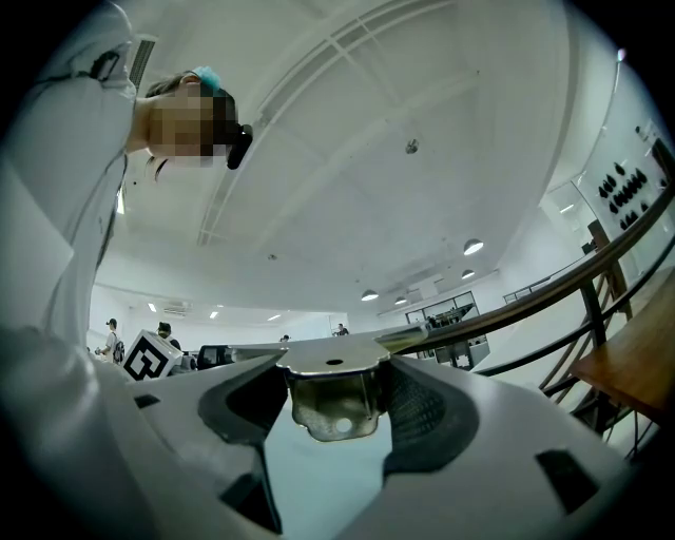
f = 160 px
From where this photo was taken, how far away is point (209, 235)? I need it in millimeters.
Point (209, 235) has a depth from the camera of 2653 mm.
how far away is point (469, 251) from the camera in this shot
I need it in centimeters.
From where the picture was taken, point (469, 251) is about 303.7 cm away.
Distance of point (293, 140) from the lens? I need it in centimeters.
The distance from the camera to point (293, 140) is 178.6 cm.
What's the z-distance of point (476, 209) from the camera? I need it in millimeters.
In camera coordinates, point (476, 209) has a depth of 3236 mm.
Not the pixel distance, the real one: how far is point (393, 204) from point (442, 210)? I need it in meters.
The 3D distance between point (393, 204) and point (442, 210) comes to 1.388 m.
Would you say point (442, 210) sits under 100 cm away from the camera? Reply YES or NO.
NO
